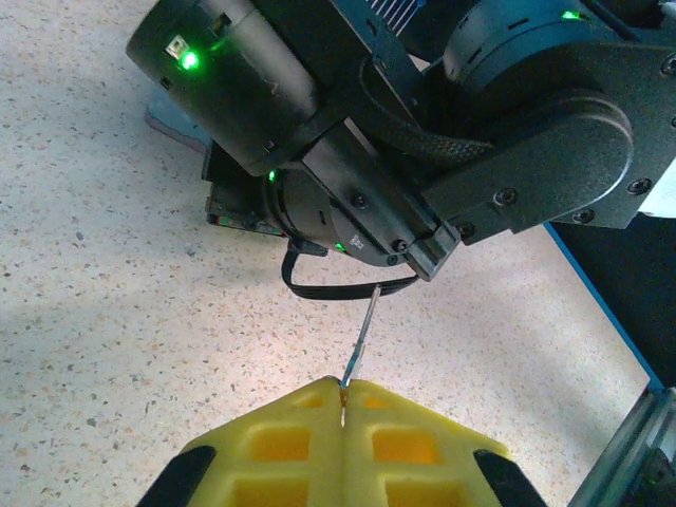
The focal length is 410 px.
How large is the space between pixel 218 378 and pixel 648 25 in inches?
9.71

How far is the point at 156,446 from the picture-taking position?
0.202 m

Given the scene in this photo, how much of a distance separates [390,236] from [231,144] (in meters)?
0.068

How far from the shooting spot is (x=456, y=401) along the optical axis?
1.130 ft

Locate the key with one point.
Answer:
(360, 335)

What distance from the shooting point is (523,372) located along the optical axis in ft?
1.407

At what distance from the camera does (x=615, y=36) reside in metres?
0.112

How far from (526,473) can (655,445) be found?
0.291 m

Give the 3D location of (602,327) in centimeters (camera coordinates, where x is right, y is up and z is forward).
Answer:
(40.4, -11.4, 62.1)

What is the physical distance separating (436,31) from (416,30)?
51 mm

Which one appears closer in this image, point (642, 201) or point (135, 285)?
point (642, 201)

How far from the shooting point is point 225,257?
28.8 cm

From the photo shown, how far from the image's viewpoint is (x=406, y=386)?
12.65 inches

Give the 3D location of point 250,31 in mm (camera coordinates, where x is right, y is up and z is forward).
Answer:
(-26, 66, 121)

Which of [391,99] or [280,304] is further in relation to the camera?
[280,304]

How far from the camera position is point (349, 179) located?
0.149m

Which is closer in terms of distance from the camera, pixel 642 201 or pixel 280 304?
pixel 642 201

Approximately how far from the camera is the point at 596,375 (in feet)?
1.718
